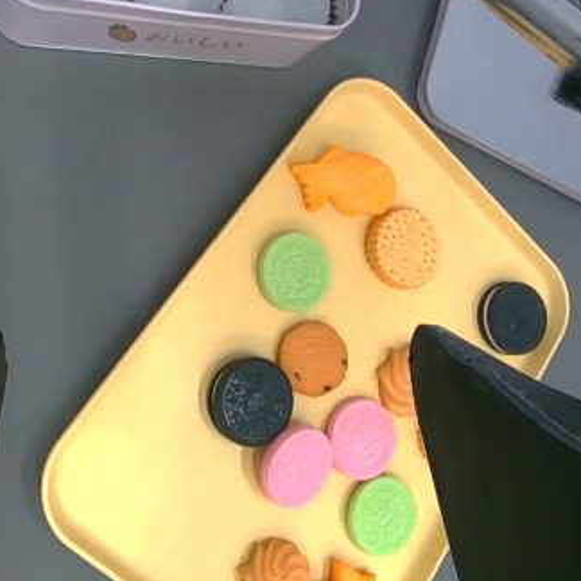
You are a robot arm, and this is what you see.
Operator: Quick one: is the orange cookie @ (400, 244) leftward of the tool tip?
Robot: no
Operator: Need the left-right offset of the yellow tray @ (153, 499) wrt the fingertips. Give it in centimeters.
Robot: 2.5 cm to the left
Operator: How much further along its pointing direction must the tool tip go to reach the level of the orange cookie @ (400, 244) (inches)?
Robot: approximately 7.5 in
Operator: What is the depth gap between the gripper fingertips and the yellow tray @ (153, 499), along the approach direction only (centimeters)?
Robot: approximately 5.1 cm
